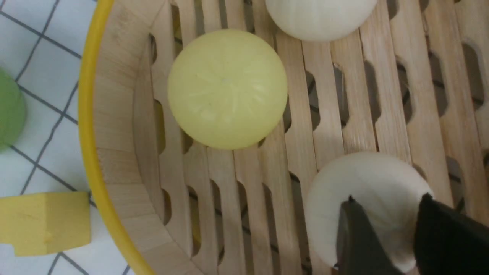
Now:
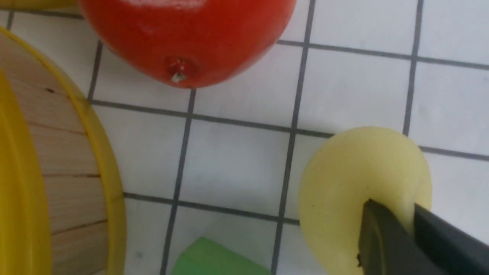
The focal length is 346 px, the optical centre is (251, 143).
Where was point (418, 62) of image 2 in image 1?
out of view
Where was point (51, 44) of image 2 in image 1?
out of view
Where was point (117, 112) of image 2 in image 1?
out of view
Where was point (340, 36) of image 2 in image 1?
out of view
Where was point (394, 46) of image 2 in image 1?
out of view
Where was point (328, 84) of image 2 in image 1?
out of view
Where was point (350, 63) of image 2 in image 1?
out of view
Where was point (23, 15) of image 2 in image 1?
out of view
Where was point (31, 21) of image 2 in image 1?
out of view
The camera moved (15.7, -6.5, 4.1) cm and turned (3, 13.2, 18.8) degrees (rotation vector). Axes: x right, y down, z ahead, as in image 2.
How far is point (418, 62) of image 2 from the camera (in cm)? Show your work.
Match in image 1: out of view, so can't triangulate
Estimated depth ~ 15.9 cm
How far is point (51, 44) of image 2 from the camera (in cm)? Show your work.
Match in image 1: out of view, so can't triangulate
Estimated depth ~ 17.2 cm
